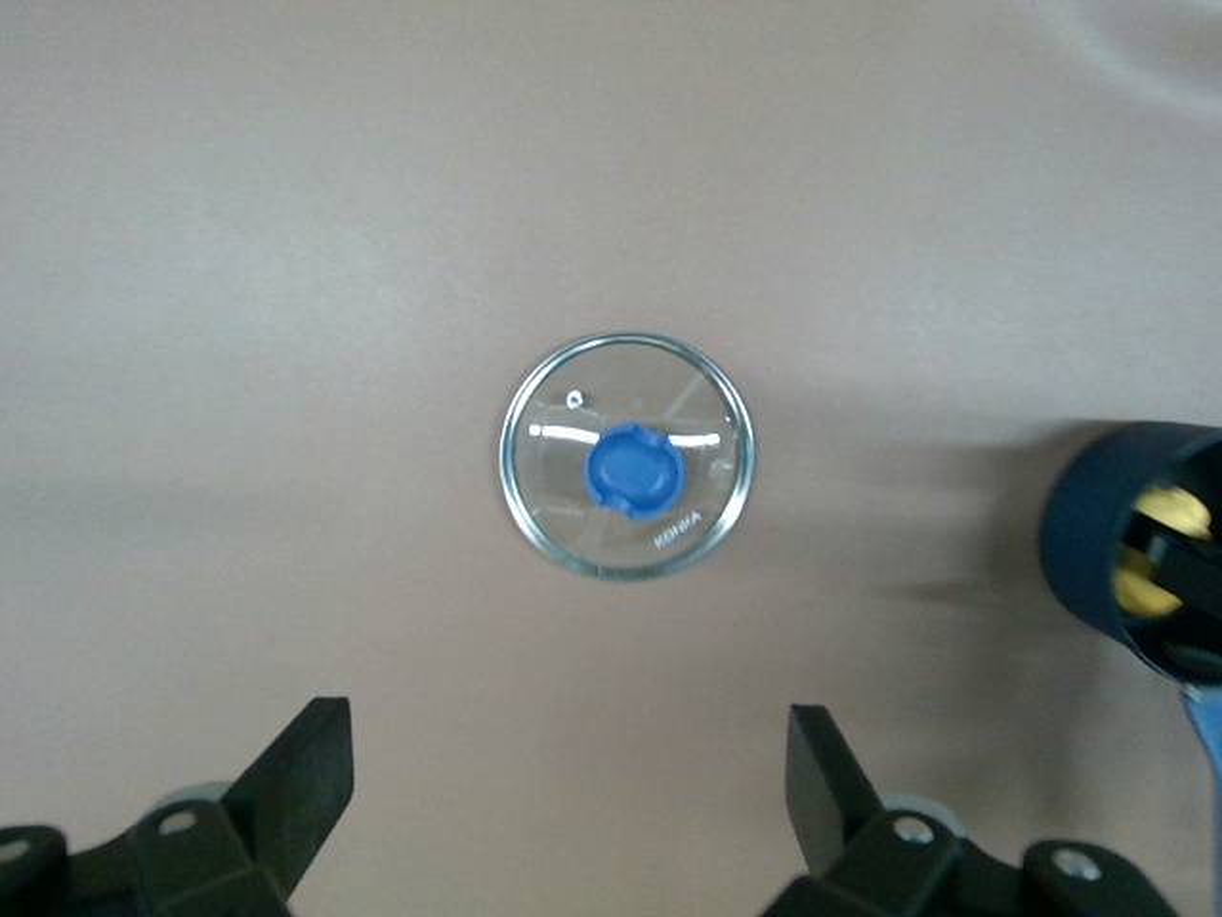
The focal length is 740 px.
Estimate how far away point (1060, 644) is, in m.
0.550
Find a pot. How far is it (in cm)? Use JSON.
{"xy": [1117, 554], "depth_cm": 49.3}
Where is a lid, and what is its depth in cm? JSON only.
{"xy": [627, 459], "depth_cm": 45.3}
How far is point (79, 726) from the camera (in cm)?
52.3
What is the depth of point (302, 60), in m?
0.460
